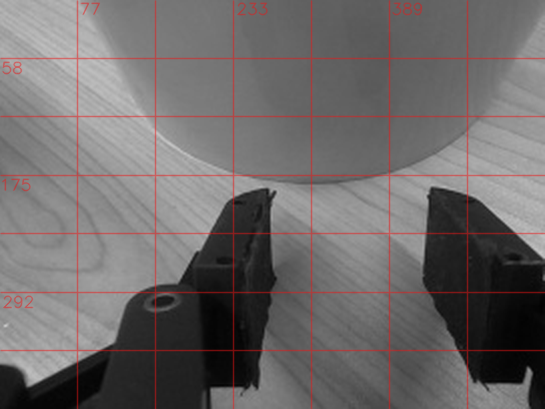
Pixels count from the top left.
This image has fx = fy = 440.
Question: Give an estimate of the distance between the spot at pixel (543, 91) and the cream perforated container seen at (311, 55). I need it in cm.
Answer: 9.7 cm.

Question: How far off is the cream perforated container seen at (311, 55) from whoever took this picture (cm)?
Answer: 8.3 cm.

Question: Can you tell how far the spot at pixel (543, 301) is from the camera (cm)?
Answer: 6.4 cm.

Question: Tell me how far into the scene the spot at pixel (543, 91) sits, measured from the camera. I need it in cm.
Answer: 13.5 cm.

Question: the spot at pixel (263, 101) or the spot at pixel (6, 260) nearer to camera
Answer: The spot at pixel (263, 101).

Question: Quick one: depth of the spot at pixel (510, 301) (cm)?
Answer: 6.5 cm.

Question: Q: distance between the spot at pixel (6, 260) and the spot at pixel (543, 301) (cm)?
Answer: 12.4 cm.

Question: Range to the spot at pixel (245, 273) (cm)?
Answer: 6.6 cm.

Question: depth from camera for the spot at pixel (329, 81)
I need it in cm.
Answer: 8.9 cm.

